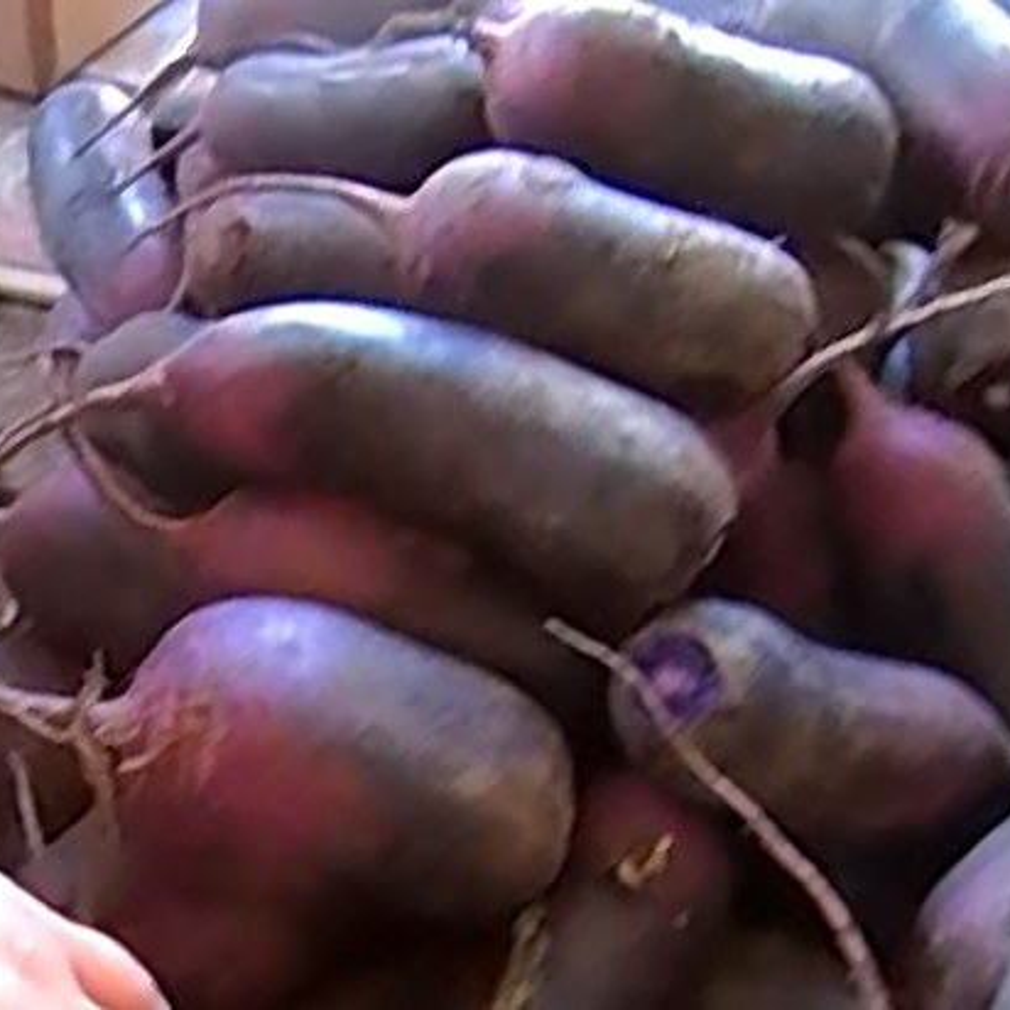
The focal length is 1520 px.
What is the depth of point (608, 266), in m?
0.426
